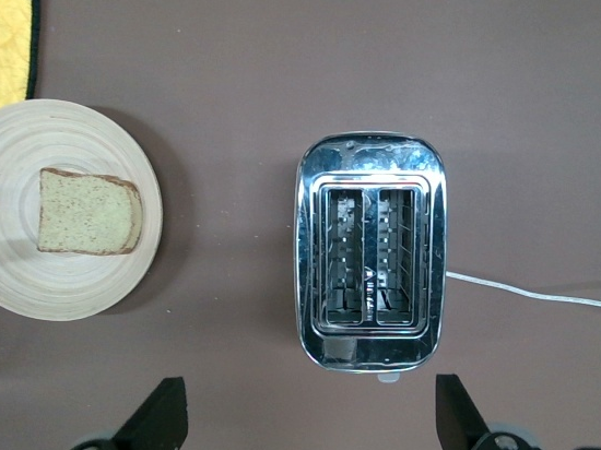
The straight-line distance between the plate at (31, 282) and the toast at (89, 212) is 13.9 centimeters.
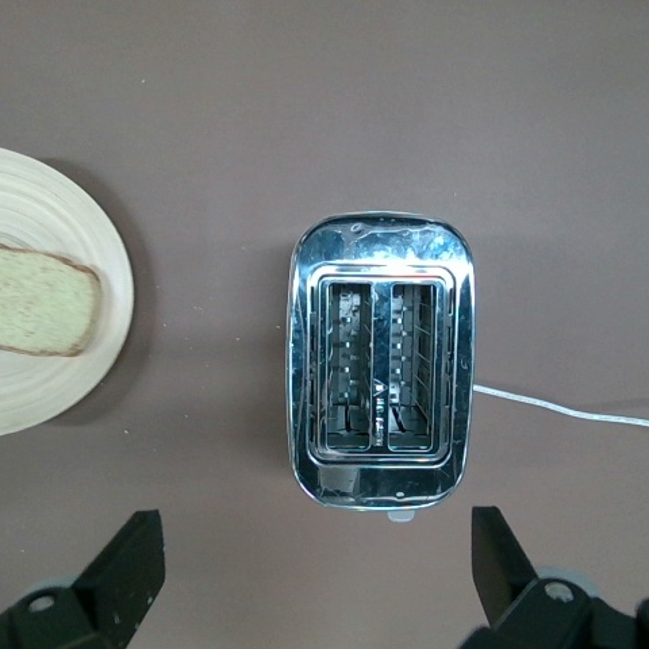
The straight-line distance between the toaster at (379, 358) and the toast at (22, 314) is 42.4 centimeters.
